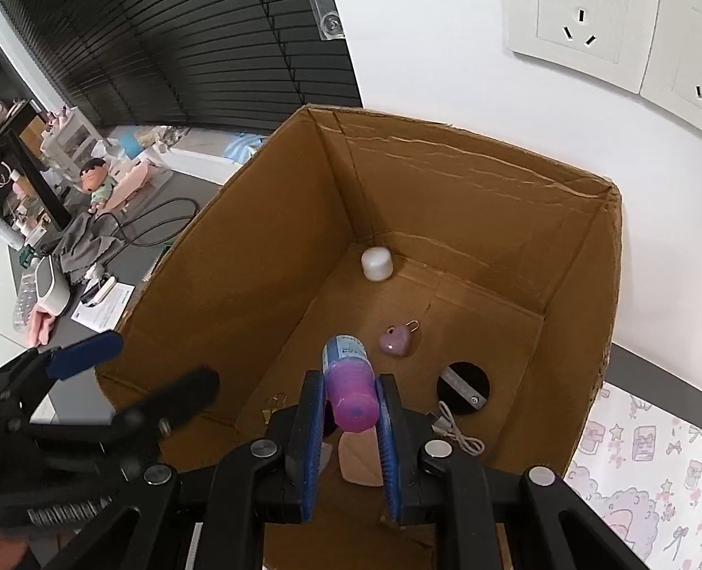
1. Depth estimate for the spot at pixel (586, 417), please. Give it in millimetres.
121mm
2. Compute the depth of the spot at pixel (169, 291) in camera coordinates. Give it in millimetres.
240mm
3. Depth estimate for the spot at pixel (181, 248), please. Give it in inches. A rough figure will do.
9in
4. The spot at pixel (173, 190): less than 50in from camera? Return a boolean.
True
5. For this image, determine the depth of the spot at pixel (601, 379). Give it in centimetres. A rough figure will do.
13cm
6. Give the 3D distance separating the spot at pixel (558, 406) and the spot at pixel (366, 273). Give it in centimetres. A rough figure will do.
28cm
